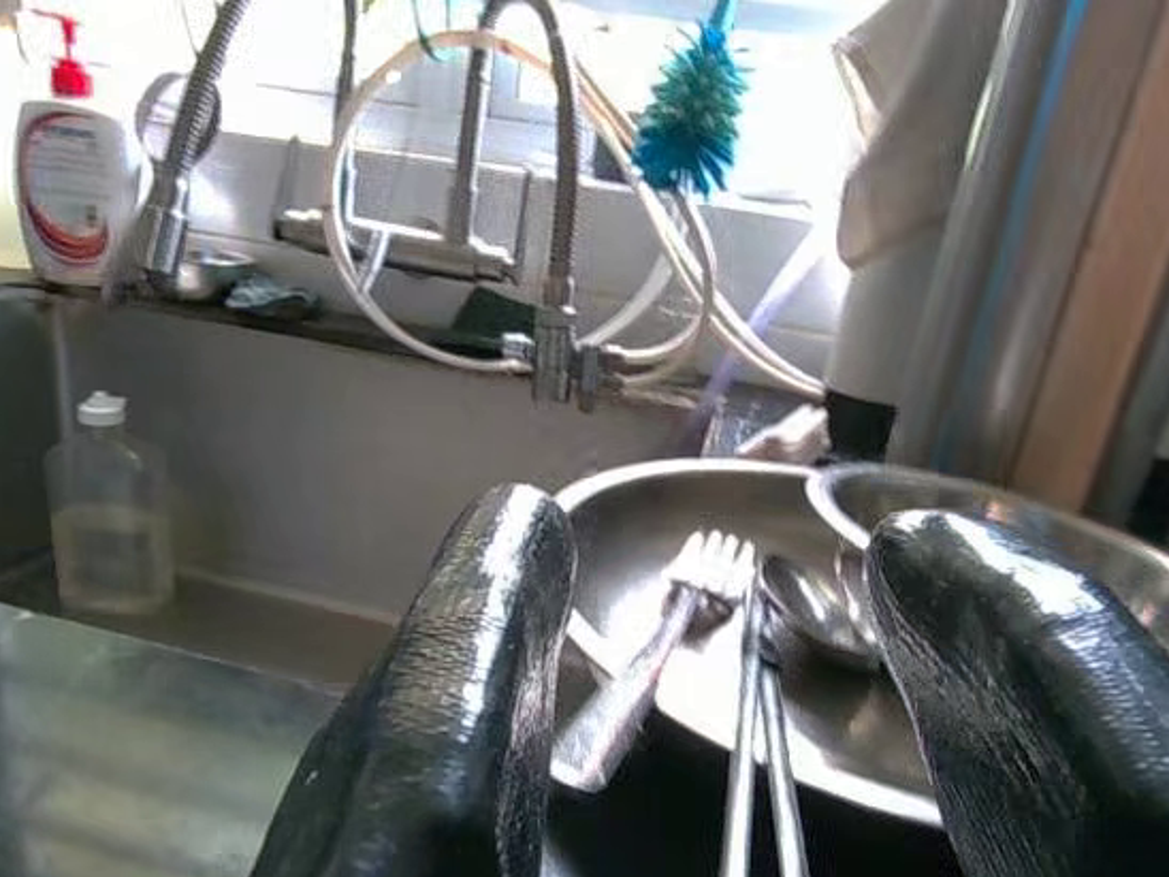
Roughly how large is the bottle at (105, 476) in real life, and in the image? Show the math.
Physical size ≈ 17.0 cm
Edge pixels: (99, 391), (116, 612)
Size in the image = √((116 − 99)² + (612 − 391)²) = 222 px
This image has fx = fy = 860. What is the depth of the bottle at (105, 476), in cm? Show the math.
Depth = focal length × physical size ÷ size in the image = 860 × 17.0 ÷ 222 = 65.9 cm
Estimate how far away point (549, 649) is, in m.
0.084
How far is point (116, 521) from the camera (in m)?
0.634
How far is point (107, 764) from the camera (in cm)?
18.0
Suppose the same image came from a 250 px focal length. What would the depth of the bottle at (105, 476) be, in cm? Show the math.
Depth = focal length × physical size ÷ size in the image = 250 × 17.0 ÷ 222 = 19.1 cm
